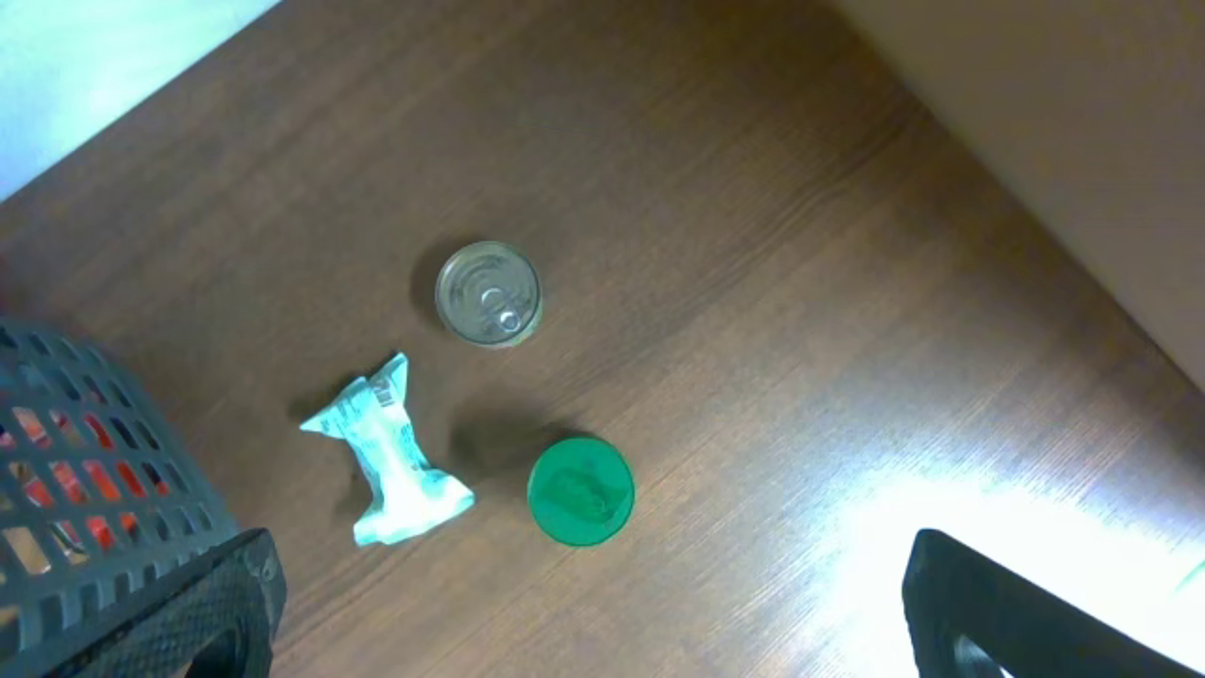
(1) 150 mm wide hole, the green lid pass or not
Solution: yes
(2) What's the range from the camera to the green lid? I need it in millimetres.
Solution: 371
